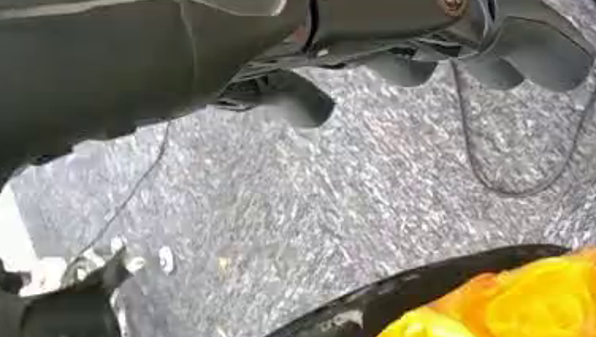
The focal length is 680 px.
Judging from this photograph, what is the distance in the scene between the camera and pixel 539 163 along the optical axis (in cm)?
65.9

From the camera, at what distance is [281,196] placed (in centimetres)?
97.7

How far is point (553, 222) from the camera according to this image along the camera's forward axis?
2.110ft

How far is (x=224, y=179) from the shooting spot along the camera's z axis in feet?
3.550

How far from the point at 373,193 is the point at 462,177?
0.452 feet

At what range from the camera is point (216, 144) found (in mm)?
1102

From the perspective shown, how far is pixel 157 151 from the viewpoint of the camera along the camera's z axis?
4.053ft

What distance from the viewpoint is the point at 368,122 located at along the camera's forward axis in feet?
2.797

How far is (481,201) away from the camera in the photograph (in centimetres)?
71.3

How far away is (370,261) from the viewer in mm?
838

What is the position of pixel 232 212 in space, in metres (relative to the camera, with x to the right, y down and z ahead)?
(-0.096, 0.069, 1.064)

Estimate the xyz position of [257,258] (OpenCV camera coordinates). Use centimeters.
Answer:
(-5.6, 13.4, 101.3)

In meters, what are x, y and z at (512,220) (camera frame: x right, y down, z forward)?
(0.222, 0.053, 0.680)
